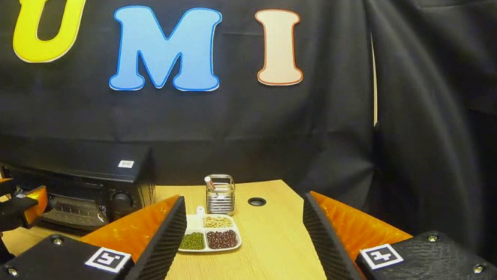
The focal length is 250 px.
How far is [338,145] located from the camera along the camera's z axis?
90.1cm

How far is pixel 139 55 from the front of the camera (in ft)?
2.140

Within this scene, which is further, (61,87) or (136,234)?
(61,87)

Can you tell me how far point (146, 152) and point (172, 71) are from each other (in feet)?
1.016

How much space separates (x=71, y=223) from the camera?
380 millimetres

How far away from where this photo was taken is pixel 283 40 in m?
0.771

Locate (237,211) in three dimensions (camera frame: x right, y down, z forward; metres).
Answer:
(-0.029, 0.230, 0.652)

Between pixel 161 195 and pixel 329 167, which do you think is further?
pixel 329 167

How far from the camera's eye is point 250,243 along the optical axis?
506mm

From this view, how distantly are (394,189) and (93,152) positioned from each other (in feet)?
3.335

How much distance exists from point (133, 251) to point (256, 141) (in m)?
0.749

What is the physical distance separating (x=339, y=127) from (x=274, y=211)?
0.458 metres

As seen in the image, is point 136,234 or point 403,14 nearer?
point 136,234

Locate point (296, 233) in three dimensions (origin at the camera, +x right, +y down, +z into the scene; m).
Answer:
(0.117, 0.264, 0.544)

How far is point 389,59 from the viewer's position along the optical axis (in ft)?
2.571

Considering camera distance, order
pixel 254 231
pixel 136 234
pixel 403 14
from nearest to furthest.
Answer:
pixel 136 234, pixel 254 231, pixel 403 14

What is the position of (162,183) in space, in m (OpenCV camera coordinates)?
(-0.287, 0.177, 0.770)

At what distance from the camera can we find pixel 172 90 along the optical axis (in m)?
0.714

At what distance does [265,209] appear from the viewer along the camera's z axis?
662 mm

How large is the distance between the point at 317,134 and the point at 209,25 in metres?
0.597

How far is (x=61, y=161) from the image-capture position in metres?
0.418

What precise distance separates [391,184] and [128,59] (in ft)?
3.549

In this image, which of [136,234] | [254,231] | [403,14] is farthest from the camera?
[403,14]
